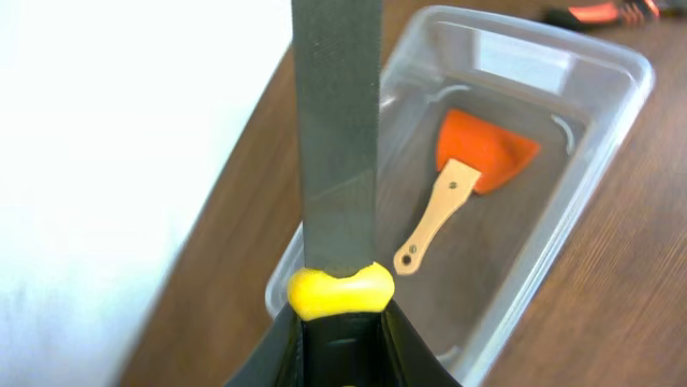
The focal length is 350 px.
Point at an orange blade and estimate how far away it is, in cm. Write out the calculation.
Pixel: (476, 143)
Edges: (439, 139), (519, 172)
Apparent size = sqrt((519 - 439)^2 + (172 - 139)^2) = 87 px
Actual size ≈ 8.5 cm
Distance = focal length * actual size / apparent size = 350 * 8.5 / 87 = 34.2 cm
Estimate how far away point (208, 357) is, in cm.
45.4
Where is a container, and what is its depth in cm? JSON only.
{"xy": [542, 80], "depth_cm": 31.8}
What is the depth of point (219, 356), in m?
0.447
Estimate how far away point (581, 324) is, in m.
0.305
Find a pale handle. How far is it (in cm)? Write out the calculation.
Pixel: (454, 184)
Edges: (404, 275), (465, 165)
Apparent size = sqrt((465 - 404)^2 + (275 - 165)^2) = 126 px
Actual size ≈ 12.8 cm
Distance = focal length * actual size / apparent size = 350 * 12.8 / 126 = 35.6 cm
